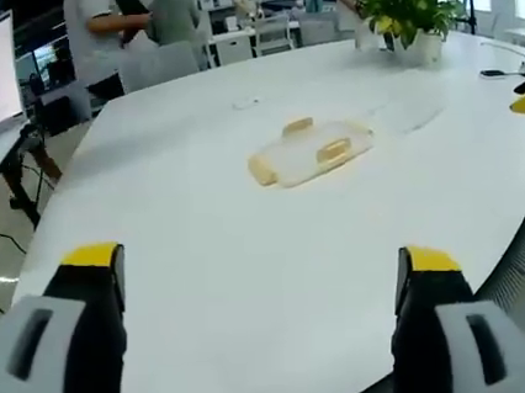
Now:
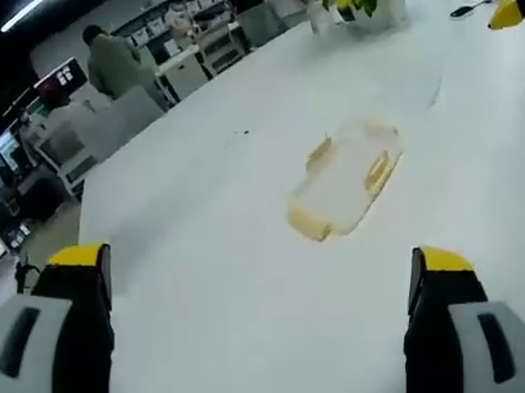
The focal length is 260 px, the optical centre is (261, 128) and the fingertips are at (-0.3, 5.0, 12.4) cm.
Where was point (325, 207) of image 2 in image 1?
[279, 163]
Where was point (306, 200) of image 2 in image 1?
[267, 154]
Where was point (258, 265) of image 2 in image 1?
[208, 187]
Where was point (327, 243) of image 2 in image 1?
[269, 189]
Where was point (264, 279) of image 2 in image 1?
[207, 198]
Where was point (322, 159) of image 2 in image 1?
[298, 132]
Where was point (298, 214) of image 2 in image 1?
[255, 161]
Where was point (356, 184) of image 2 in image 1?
[311, 153]
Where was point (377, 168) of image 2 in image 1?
[334, 147]
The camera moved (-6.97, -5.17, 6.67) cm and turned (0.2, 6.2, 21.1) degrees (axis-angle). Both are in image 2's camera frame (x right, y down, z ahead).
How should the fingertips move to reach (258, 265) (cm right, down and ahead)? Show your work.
In image 1: (208, 187)
Lens distortion: too large to triangulate
Depth by eye ~ 28.1 cm
Right of the camera ~ -0.3 cm
Down from the camera ~ 16.4 cm
Offset = (right, down, depth) - fingertips = (-0.3, 16.4, 28.1) - (-0.3, 5.0, 12.4) = (0.0, 11.4, 15.7) cm
Is that point where the fingertips would close? no
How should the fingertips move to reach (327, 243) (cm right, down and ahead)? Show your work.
In image 1: (269, 189)
Lens distortion: too large to triangulate
Depth by eye ~ 26.7 cm
Right of the camera ~ 7.5 cm
Down from the camera ~ 13.0 cm
Offset = (right, down, depth) - fingertips = (7.5, 13.0, 26.7) - (-0.3, 5.0, 12.4) = (7.8, 8.0, 14.3) cm
Is that point where the fingertips would close? no
